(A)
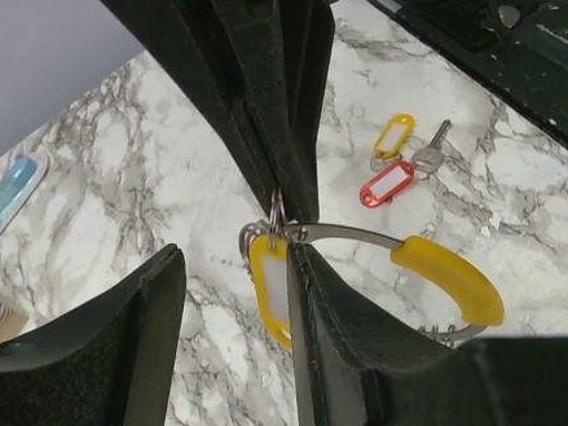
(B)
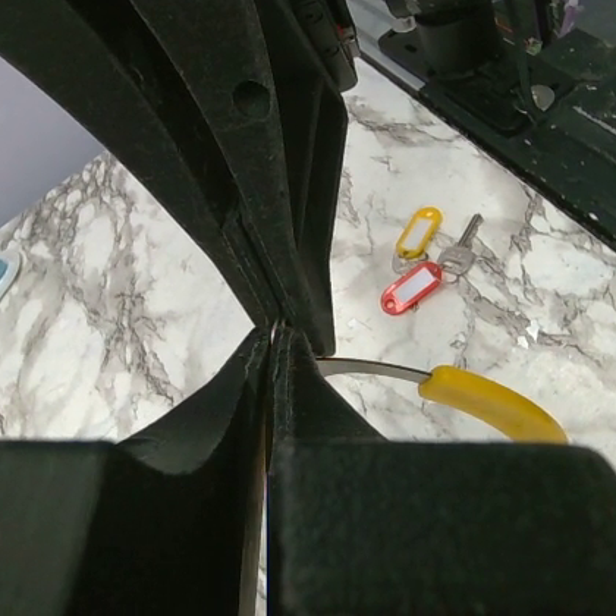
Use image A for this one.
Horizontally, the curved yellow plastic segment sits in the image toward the right.
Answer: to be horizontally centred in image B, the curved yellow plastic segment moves left.
